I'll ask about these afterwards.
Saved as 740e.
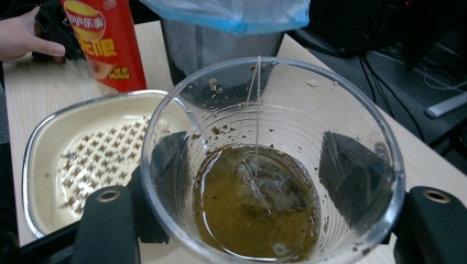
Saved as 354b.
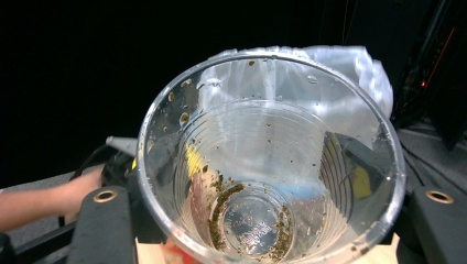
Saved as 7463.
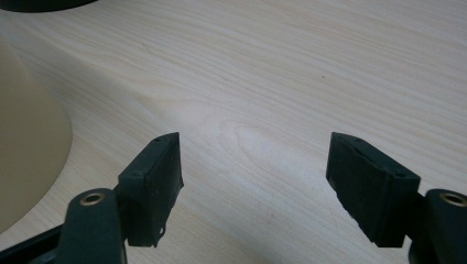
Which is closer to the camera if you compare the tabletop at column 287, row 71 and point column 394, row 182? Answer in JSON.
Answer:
{"estimate": "point column 394, row 182"}
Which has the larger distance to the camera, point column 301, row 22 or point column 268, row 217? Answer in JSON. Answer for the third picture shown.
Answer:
{"estimate": "point column 301, row 22"}
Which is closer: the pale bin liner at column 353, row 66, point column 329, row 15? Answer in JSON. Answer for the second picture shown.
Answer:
{"estimate": "pale bin liner at column 353, row 66"}
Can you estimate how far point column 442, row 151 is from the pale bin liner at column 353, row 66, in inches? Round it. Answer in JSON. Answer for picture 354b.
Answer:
{"estimate_in": 72}
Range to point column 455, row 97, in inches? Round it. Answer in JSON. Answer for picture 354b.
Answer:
{"estimate_in": 59}
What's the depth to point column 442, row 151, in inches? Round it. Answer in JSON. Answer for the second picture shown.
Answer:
{"estimate_in": 64}
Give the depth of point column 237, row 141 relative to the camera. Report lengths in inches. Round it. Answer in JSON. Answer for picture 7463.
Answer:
{"estimate_in": 7}
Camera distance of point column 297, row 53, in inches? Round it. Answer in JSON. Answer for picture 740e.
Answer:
{"estimate_in": 21}
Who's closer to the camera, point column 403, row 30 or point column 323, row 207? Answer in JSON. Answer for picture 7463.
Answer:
{"estimate": "point column 323, row 207"}
